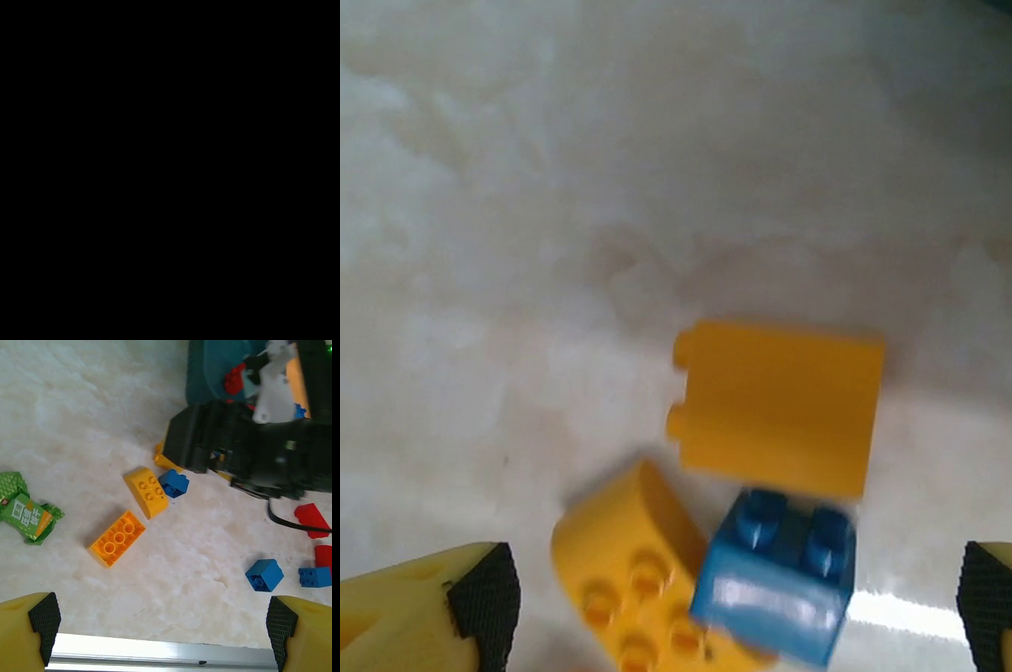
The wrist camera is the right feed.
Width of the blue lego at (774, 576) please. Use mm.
31 mm
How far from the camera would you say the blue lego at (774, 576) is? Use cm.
Approximately 12.3 cm.
